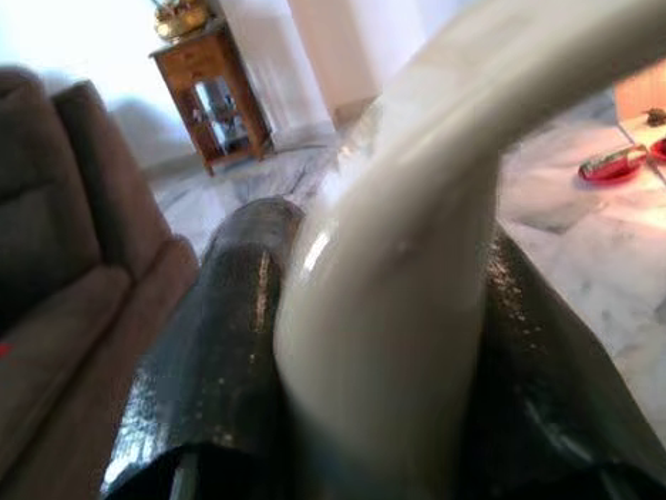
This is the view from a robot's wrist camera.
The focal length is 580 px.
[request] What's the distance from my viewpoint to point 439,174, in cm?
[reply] approximately 6.8 cm
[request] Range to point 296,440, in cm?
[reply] approximately 6.2 cm
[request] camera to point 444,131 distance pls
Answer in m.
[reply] approximately 0.067 m
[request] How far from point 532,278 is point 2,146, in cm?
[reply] approximately 98.3 cm
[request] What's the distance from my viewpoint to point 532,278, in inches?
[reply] approximately 3.0 in
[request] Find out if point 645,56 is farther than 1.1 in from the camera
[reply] yes
